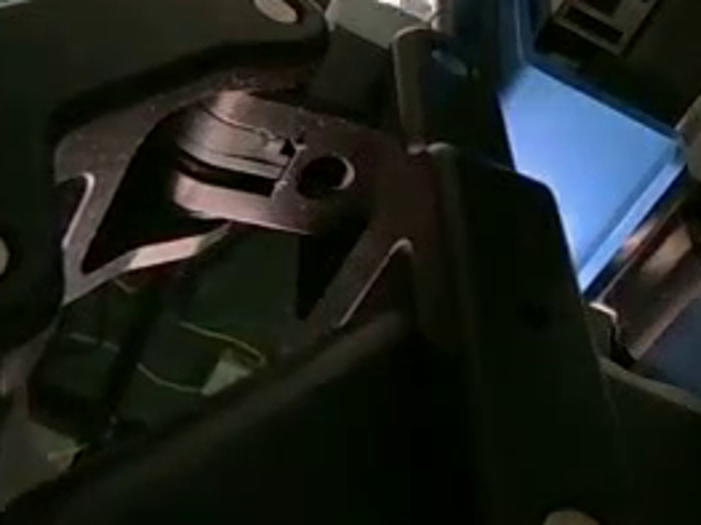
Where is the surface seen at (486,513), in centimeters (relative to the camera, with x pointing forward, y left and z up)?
(6.8, -0.9, -1.6)

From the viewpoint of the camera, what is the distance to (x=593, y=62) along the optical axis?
0.13 metres

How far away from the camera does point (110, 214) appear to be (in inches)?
4.13

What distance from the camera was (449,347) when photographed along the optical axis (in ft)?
0.26

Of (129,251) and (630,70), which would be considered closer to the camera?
(129,251)

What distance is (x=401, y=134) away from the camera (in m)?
0.10

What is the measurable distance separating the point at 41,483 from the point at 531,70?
0.261 ft

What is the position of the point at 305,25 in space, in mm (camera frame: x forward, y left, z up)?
(109, 5, 25)

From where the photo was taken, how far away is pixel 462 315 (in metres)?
0.08

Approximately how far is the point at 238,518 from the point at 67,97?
0.04m

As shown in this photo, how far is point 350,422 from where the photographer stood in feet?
0.26

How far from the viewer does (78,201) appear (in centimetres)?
9.5

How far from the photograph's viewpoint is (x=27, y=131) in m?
0.08

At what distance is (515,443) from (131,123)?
1.74 inches

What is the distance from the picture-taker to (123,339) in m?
1.79

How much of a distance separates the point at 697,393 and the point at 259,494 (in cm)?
5.6

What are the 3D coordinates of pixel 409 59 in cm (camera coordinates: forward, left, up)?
(11.3, -0.6, 2.2)

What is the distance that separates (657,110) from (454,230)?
55 mm
